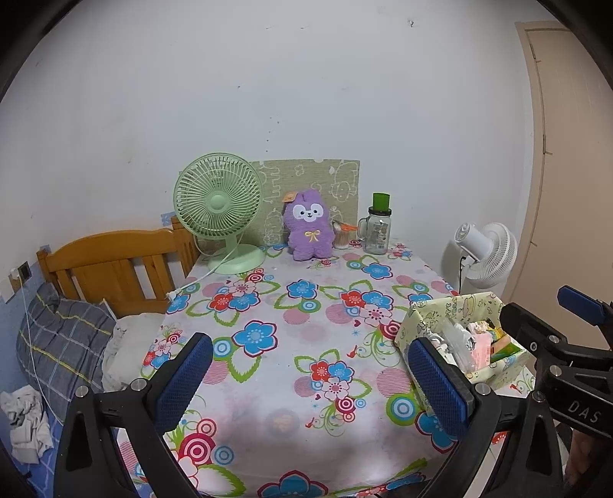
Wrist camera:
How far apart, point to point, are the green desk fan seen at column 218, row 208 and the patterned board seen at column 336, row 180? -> 0.418 meters
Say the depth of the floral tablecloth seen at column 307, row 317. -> 0.471 meters
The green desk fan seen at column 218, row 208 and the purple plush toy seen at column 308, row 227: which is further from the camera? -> the purple plush toy
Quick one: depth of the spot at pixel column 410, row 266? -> 0.660 meters
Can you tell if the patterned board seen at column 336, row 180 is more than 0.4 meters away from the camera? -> yes
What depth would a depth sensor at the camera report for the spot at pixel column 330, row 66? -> 0.553 meters
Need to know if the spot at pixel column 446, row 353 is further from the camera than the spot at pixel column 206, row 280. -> no
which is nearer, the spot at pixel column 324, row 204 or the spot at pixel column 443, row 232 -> the spot at pixel column 324, row 204
